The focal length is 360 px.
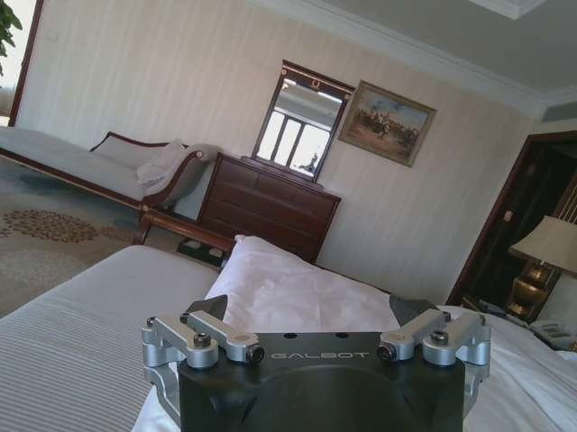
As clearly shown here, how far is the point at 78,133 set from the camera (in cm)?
354.8

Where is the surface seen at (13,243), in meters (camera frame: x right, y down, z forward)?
(-1.638, 0.130, 2.079)

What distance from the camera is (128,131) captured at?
354.3 centimetres

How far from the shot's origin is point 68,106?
350.0cm

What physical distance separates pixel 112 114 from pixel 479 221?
387.9 cm

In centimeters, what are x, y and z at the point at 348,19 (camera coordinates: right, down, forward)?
(54.2, -189.8, 331.0)

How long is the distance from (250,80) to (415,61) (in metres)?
1.60

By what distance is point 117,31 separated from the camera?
11.074ft

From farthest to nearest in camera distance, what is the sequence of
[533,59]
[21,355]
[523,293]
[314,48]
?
[314,48], [533,59], [523,293], [21,355]

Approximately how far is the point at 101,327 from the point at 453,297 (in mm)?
3565

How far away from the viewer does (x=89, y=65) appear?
343.1 cm

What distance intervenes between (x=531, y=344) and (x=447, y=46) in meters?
2.67

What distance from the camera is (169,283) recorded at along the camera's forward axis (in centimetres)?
137.3

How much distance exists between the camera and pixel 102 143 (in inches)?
136.71

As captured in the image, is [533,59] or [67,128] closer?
[533,59]

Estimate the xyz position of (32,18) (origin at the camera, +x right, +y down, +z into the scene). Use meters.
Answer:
(-2.441, -1.922, 3.333)

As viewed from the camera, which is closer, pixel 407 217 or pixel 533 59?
pixel 533 59

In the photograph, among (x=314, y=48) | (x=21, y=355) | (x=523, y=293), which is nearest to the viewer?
(x=21, y=355)

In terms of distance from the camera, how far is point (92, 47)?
3.40 m

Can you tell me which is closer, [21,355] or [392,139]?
[21,355]

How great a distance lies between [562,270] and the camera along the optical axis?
2.30 metres

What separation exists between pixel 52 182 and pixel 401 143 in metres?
3.42

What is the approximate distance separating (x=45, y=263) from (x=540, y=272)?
10.279 feet
